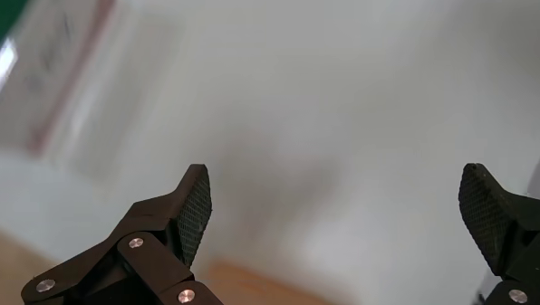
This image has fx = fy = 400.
[request] So how far away from us is the spot at pixel column 406, row 205 in this picture? Reply in plain English.
[reply] Relative to the camera, the spot at pixel column 406, row 205 sits at a depth of 44.5 centimetres.
[request] How far into the scene is the spot at pixel column 342, row 262, counting from the camera? Reply in plain English.
[reply] The z-distance from the camera to the spot at pixel column 342, row 262 is 43.6 centimetres.
[request] What is the depth value of the spot at pixel column 77, row 164? Reply in plain English.
[reply] The range from the camera to the spot at pixel column 77, row 164 is 42.4 centimetres.
[request] What depth would a depth sensor at the camera report for the spot at pixel column 430, row 83? Reply in plain English.
[reply] From the viewpoint of this photo, the spot at pixel column 430, row 83 is 46.0 centimetres away.
[request] distance camera the spot at pixel column 444, row 168
Reply in plain English.
[reply] In camera coordinates, the spot at pixel column 444, row 168 has a depth of 45.1 centimetres.
[request] In this picture, how far from the camera is the spot at pixel column 405, row 135? Reply in plain English.
[reply] The spot at pixel column 405, row 135 has a depth from the camera of 45.3 centimetres.
